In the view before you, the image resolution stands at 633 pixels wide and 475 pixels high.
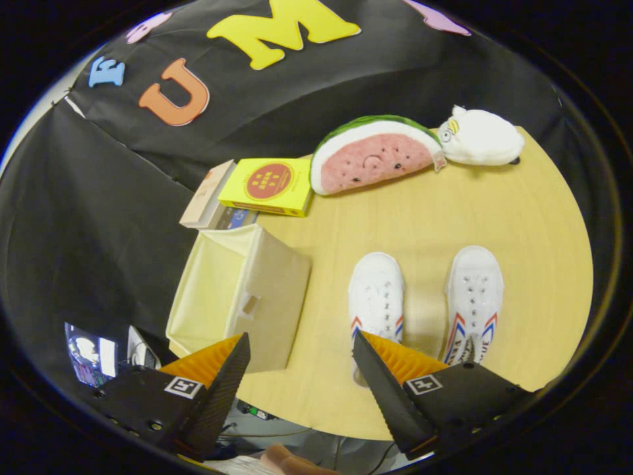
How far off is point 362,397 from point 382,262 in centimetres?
26.2

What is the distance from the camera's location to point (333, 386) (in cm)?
27.3

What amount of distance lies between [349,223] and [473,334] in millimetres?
330

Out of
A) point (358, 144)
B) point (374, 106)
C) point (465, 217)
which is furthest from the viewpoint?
point (374, 106)

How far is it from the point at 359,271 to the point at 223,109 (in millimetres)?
713

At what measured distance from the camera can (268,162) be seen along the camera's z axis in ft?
1.84

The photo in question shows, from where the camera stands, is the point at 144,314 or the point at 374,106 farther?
the point at 144,314

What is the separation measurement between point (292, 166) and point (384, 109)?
0.34 m

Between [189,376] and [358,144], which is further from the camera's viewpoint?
[358,144]

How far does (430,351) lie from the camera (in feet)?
0.76

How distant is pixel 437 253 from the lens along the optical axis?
0.31m

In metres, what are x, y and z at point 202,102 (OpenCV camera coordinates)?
(-0.383, -0.543, 0.504)

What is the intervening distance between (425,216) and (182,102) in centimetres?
86.7

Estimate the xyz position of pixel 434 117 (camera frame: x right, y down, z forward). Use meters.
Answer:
(0.355, -0.406, 0.452)

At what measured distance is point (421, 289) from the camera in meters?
0.30

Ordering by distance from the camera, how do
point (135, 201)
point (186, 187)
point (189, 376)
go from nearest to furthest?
point (189, 376), point (135, 201), point (186, 187)

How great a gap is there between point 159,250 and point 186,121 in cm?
72.8

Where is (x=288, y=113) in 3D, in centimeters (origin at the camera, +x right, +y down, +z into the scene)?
(-8.2, -44.8, 55.3)

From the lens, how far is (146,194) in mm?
779

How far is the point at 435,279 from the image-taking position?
0.29 m

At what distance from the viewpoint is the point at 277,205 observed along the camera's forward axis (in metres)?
0.49

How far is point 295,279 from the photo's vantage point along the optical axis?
0.37m

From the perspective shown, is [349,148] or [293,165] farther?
[293,165]
